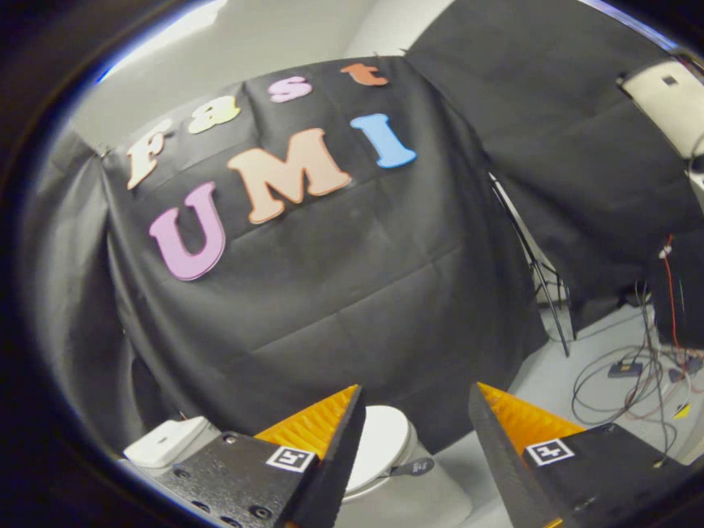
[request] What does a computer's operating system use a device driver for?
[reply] It uses a device driver to communicate with and control a piece of hardware.
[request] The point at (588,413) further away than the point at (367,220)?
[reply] Nope.
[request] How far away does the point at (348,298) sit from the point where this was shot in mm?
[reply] I'd estimate 715 mm.
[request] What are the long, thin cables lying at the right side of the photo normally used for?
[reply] Carrying power or data
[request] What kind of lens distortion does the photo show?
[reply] Fisheye (wide-angle) distortion
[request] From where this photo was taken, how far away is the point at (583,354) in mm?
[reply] 503 mm, roughly.
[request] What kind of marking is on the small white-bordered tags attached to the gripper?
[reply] They have black-and-white square patterns, like fiducial markers.
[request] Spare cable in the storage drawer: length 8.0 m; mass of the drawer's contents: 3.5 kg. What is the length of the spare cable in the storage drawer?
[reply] 8.0 m
